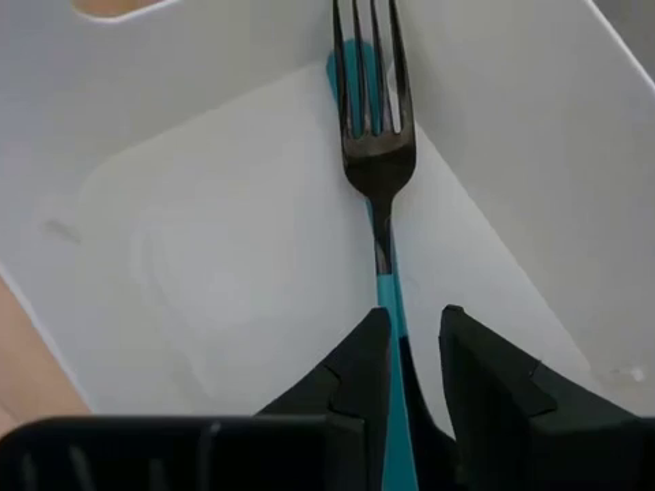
I want to touch the white bin at pixel 190,259. How should I move, in my own frame? (in metres) 0.07 left, 0.00 up, 0.04 forward
How much up or down, in tool terms, separates the jaws' aim from the blue-handled fork at pixel 380,150? (in metres) 0.03 up
I need to center on the blue-handled fork at pixel 380,150. Shift left or right? left
Along the approach vector, what's the offset from the TCP to the blue-handled fork at pixel 380,150? (in metres) 0.05
